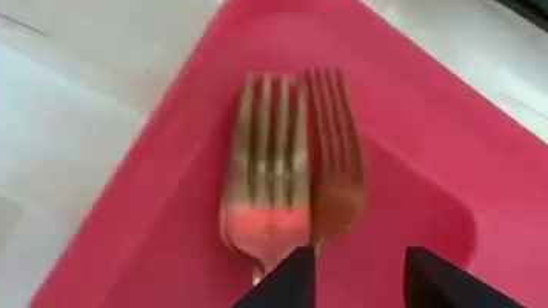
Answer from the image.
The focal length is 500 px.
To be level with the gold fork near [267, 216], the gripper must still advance 46 millimetres.
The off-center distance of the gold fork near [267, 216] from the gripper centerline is 28 millimetres to the left.
